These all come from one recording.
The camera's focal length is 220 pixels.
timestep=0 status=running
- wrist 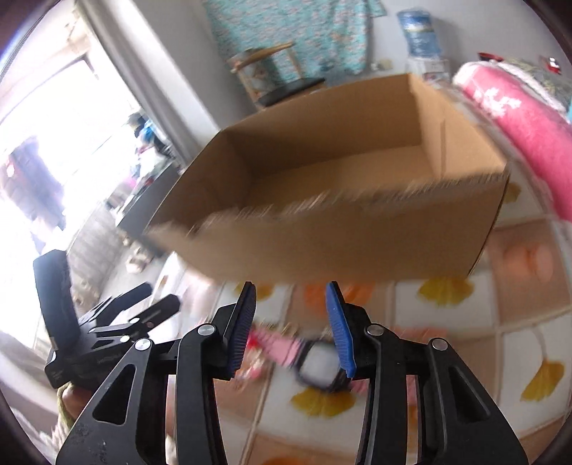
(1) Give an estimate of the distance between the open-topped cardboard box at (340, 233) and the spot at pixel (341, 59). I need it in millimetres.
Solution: It's about 1779 mm.
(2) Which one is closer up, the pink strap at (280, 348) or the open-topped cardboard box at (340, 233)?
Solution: The open-topped cardboard box is closest.
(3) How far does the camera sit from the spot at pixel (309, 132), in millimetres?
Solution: About 295 mm.
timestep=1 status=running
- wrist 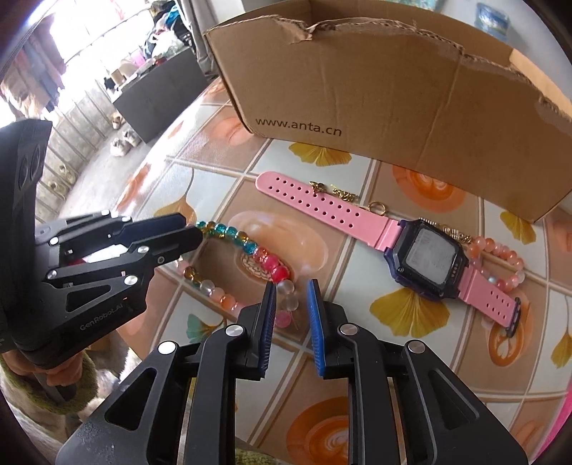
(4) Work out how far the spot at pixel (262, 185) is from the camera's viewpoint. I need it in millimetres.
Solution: It's roughly 164 mm from the lens.
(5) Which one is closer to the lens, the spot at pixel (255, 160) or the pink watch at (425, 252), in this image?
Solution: The pink watch at (425, 252) is closer to the camera.
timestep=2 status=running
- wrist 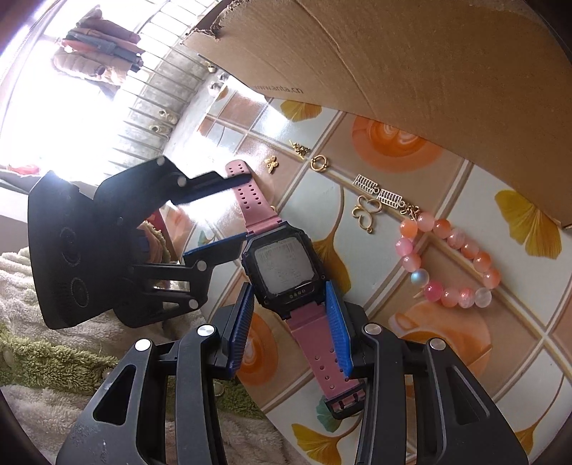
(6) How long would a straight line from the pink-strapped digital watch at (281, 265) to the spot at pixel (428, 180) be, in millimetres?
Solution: roughly 109 mm
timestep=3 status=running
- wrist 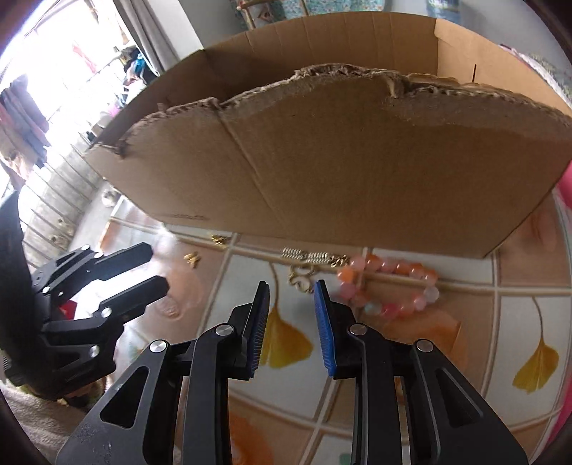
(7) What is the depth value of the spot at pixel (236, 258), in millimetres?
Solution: Roughly 155 mm.
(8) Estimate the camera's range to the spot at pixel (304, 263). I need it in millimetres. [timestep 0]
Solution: Approximately 180 mm.
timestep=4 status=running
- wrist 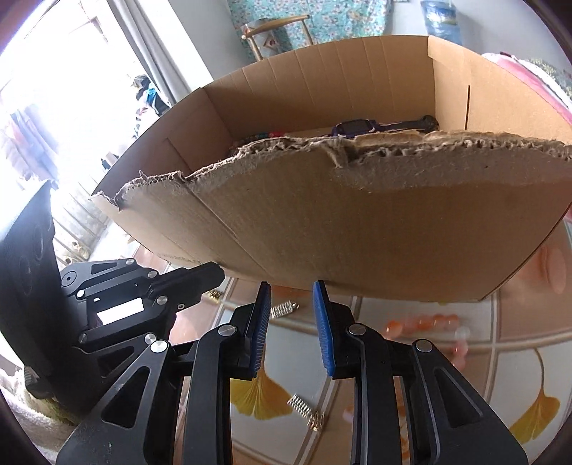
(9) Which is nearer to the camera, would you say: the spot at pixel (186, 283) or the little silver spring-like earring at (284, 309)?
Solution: The spot at pixel (186, 283) is closer to the camera.
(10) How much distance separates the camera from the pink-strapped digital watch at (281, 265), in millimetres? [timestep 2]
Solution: Depth: 137 mm.
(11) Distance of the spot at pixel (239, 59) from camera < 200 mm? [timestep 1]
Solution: yes
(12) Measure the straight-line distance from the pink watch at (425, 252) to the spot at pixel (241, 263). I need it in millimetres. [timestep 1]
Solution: That's roughly 114 mm.
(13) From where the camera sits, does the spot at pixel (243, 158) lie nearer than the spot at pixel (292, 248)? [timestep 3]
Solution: yes
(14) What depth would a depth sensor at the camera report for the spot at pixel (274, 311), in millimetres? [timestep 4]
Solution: Somewhere near 171 mm.
